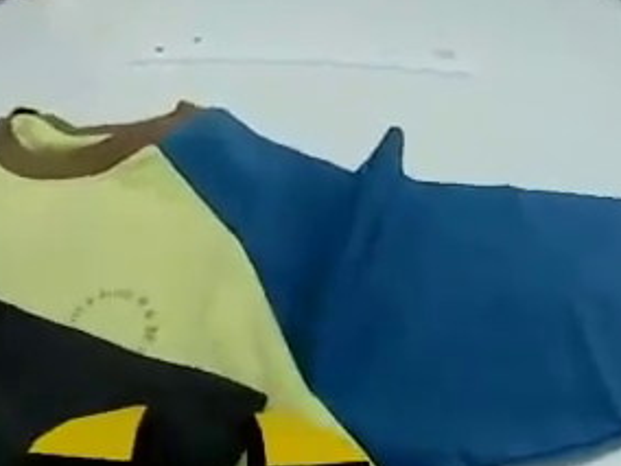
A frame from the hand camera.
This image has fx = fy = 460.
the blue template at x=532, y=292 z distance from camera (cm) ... 16
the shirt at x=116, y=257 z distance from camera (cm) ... 18
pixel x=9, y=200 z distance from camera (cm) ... 21
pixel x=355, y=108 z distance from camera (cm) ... 28
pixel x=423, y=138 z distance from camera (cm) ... 25
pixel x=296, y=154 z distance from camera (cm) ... 24
